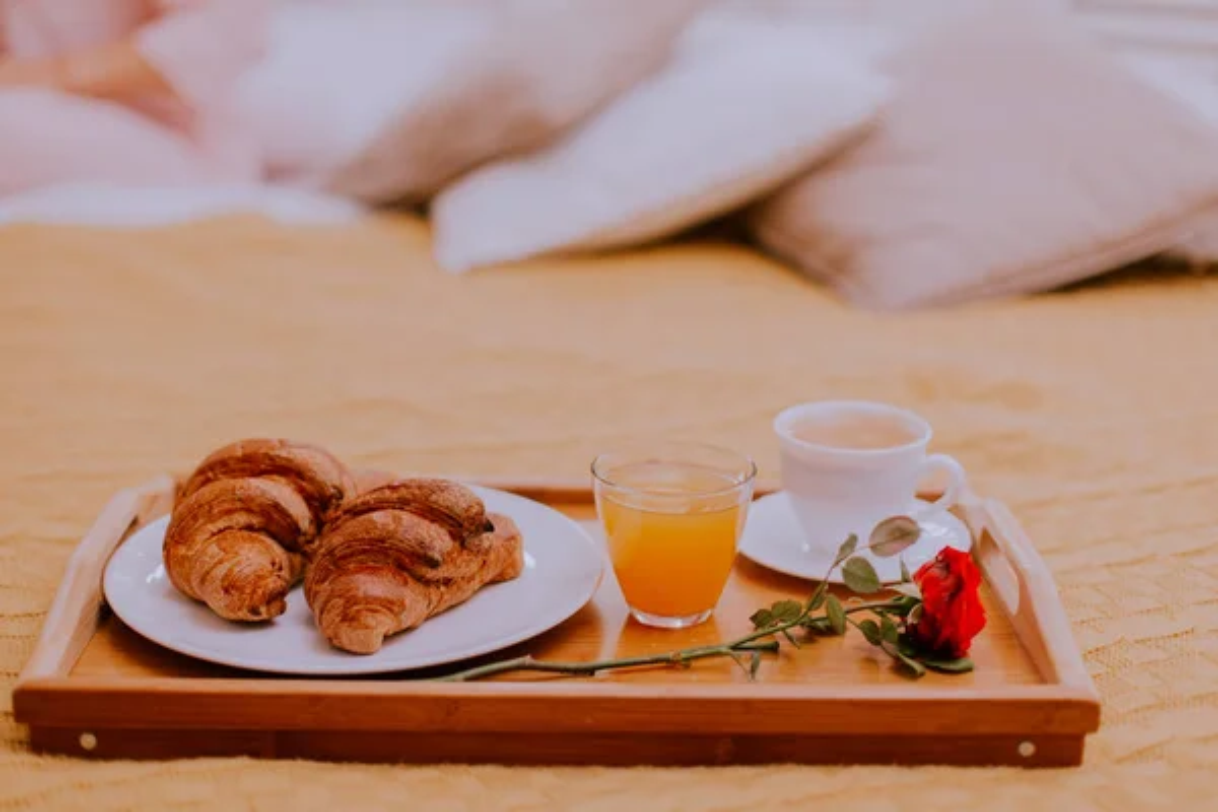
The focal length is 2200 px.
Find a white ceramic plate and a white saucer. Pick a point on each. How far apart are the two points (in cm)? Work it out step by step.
White ceramic plate: pixel (409, 650), depth ≈ 106.7 cm
White saucer: pixel (813, 563), depth ≈ 120.5 cm
Offset across the image ≈ 21.1 cm
Depth offset = 120.5 - 106.7 = 13.8 cm
Total distance = sqrt(offset across the image^2 + depth offset^2) = sqrt(21.1^2 + 13.8^2) = 25.2 cm
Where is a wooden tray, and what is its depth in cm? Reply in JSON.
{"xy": [575, 713], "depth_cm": 102.2}
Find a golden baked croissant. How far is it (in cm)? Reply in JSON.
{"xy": [404, 561], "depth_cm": 108.0}
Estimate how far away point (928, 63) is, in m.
2.131
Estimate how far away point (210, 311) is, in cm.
177.9
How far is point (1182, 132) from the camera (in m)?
1.986
